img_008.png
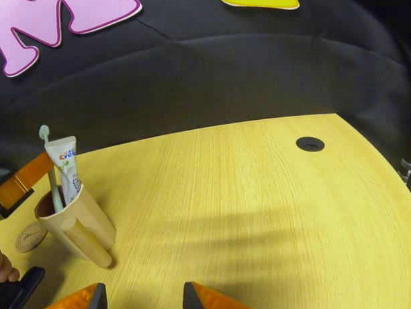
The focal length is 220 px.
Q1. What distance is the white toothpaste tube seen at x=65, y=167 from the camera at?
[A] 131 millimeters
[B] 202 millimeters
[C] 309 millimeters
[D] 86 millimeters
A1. B

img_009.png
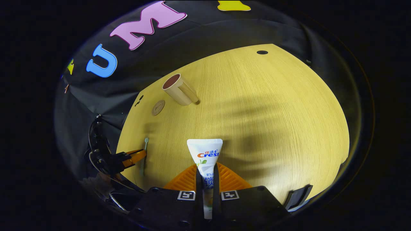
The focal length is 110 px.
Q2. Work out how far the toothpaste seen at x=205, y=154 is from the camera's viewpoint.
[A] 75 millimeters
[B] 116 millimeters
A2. B

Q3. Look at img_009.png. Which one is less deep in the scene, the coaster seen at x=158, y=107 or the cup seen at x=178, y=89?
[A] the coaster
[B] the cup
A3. B

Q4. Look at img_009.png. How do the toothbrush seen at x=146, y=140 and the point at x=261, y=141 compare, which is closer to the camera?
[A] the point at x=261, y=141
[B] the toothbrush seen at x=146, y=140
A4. A

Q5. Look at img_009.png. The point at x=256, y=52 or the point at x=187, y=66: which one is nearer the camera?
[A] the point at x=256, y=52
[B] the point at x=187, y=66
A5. A

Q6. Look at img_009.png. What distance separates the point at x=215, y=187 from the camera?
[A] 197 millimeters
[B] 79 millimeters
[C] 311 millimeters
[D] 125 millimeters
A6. B

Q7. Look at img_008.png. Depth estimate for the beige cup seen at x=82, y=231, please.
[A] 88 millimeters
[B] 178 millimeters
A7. B

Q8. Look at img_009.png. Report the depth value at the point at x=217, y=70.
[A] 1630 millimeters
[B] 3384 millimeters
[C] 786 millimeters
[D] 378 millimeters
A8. D

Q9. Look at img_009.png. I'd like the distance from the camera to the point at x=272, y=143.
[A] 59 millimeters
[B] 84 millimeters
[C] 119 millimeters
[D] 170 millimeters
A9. D

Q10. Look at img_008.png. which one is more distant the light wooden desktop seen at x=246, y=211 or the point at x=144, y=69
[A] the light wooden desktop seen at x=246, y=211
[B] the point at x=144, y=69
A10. B

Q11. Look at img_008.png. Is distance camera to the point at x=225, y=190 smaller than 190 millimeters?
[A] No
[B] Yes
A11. A

